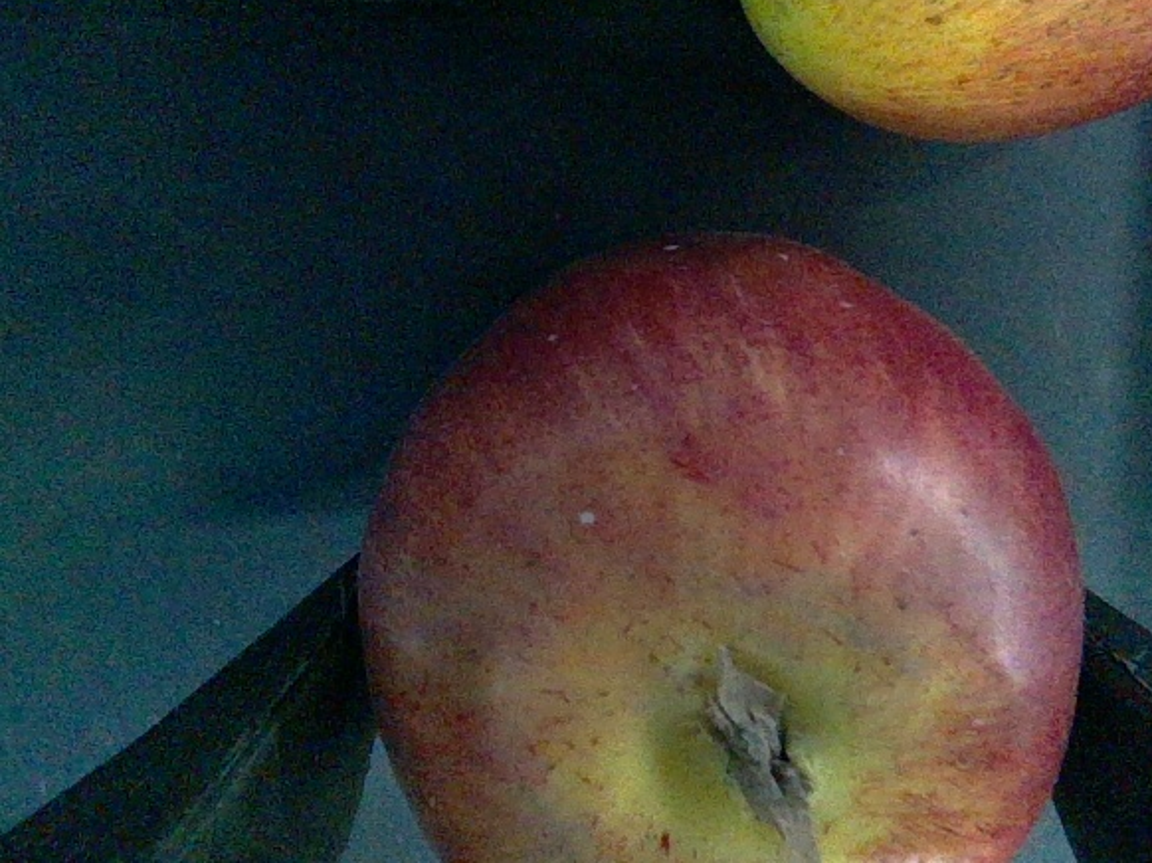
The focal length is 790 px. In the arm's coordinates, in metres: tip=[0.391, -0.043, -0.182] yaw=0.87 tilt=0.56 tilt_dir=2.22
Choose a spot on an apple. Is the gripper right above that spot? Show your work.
Apple: pixel (723, 509)
Where the gripper would land: (695, 574)
Offset right in the image ≈ -0.007 m (measured in the arm's xy plane; from this camera angle, the point appears right of the landing spot)
Offset up in the image ≈ 0.013 m
Image right, in the arm's axes = (cos(yaw), sin(yaw)) = (cos(0.87), sin(0.87)) = (0.645, 0.764)
Image up, in the arm's axes = (-sin(yaw), cos(yaw)) = (-0.764, 0.645)
Move = offset right × image right + offset up × image up = -0.007 × (0.645, 0.764) + 0.013 × (-0.764, 0.645) = (-0.014, 0.003) m
New position = tip + move = (0.391, -0.043) + (-0.014, 0.003) = (0.377, -0.040) m
Length of the move = √((-0.014)² + 0.003²) = 0.014 m
Lined up (within 0.02 m)? 0.014 < 0.02, so yes
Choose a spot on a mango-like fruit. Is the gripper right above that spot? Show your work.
Mango-like fruit: pixel (1010, 14)
Where the gripper would land: (695, 574)
Offset right in the image ≈ 0.025 m
Offset up in the image ≈ 0.060 m
Image right, in the arm's axes = (cos(yaw), sin(yaw)) = (cos(0.87), sin(0.87)) = (0.645, 0.764)
Image up, in the arm's axes = (-sin(yaw), cos(yaw)) = (-0.764, 0.645)
Move = offset right × image right + offset up × image up = 0.025 × (0.645, 0.764) + 0.060 × (-0.764, 0.645) = (-0.030, 0.058) m
New position = tip + move = (0.391, -0.043) + (-0.030, 0.058) = (0.361, 0.015) m
Length of the move = √((-0.030)² + 0.058²) = 0.065 m
Lined up (within 0.02 m)? 0.065 ≥ 0.02, so no
